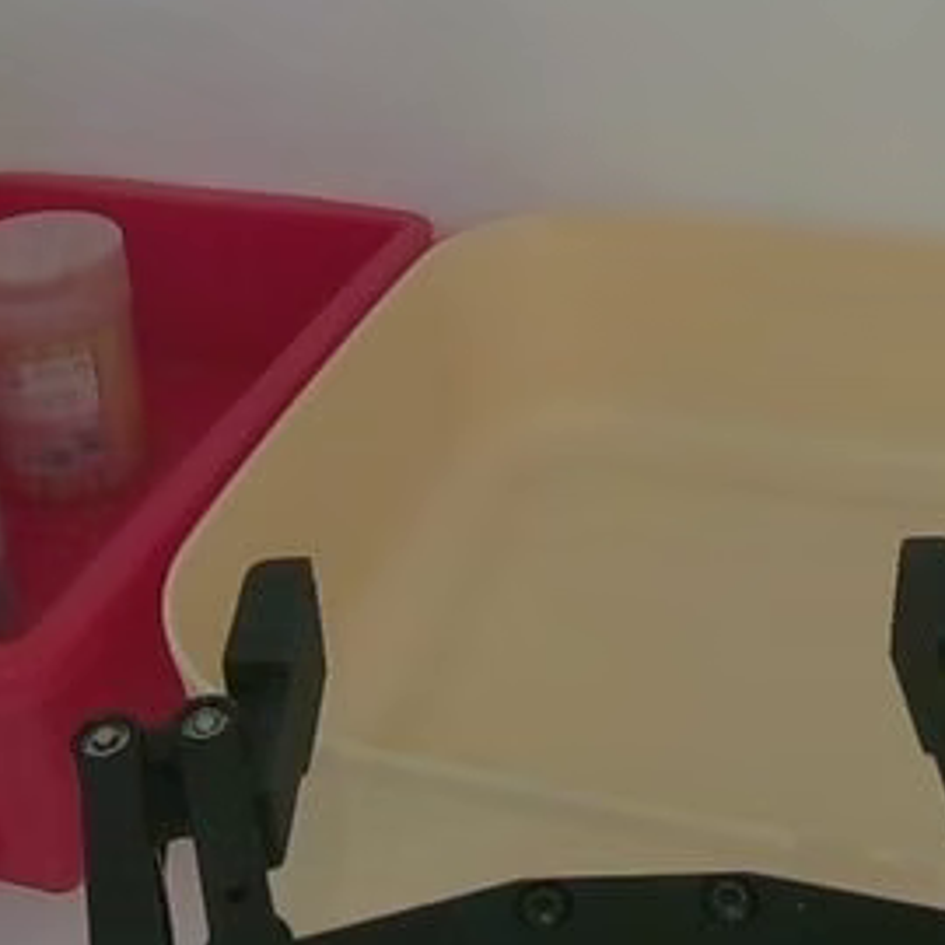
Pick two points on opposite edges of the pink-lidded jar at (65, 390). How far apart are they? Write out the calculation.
Real size: about 8.9 cm
Endpoints: (30, 213), (87, 495)
Size in pixels = sqrt((87 - 30)^2 + (495 - 213)^2) = 288 px
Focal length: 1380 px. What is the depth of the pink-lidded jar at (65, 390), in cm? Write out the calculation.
Distance from the camera = focal length * real size / size in pixels = 1380 * 8.9 / 288 = 42.6 cm
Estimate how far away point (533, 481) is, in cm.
44.2
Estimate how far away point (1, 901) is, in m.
0.305
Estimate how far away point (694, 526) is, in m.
0.422
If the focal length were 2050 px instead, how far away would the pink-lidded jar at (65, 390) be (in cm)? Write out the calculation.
Distance from the camera = focal length * real size / size in pixels = 2050 * 8.9 / 288 = 63.4 cm
